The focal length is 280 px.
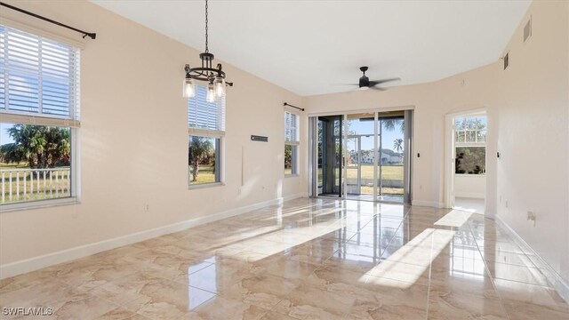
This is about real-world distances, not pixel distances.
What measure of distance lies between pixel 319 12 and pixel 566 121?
281 cm

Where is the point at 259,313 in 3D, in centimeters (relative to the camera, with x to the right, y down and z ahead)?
(-20, 118, 220)

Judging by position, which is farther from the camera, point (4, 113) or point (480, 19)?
point (480, 19)

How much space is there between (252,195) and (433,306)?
4.47m

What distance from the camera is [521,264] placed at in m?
3.17

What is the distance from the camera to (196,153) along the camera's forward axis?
507 centimetres

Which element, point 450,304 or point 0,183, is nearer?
point 450,304

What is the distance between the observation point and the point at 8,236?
282 cm

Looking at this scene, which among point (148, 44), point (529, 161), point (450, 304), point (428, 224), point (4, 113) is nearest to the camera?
point (450, 304)

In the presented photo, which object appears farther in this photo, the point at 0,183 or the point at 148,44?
the point at 148,44

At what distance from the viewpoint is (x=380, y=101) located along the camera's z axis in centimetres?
741

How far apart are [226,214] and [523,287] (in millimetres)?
4430

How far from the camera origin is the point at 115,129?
370cm

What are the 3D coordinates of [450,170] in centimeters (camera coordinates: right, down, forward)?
(386, 24, 663)

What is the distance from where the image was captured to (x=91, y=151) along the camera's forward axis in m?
3.46

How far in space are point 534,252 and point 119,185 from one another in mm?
5134

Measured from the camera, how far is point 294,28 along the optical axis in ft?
13.5

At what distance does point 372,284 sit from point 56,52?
13.7 feet

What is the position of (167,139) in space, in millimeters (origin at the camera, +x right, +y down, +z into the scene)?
(-1809, -323, 4410)

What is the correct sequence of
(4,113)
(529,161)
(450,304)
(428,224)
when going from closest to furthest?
(450,304)
(4,113)
(529,161)
(428,224)

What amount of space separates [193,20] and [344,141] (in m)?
5.37

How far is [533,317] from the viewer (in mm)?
2146

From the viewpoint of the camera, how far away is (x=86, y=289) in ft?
8.43
